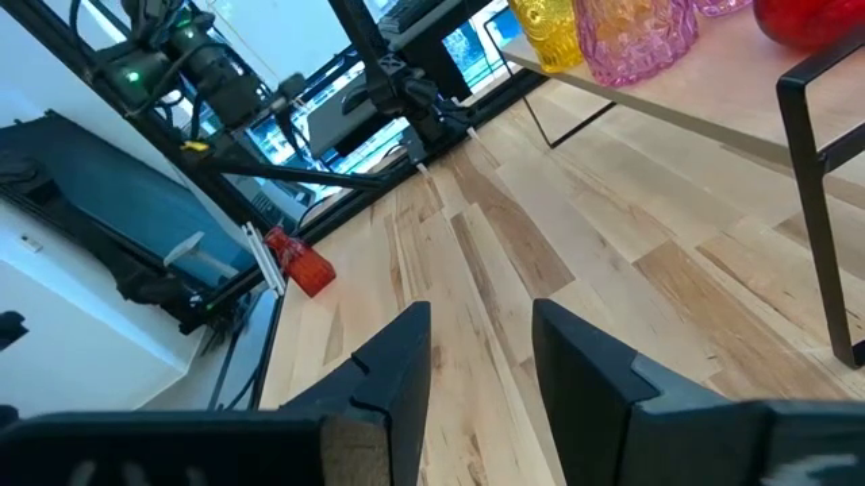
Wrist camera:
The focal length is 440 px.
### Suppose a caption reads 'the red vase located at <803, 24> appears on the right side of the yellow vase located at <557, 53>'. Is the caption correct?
yes

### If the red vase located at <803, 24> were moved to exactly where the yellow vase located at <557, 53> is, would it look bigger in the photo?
no

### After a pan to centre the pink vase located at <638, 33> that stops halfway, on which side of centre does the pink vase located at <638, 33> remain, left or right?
right

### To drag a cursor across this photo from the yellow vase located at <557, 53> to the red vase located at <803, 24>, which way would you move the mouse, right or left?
right

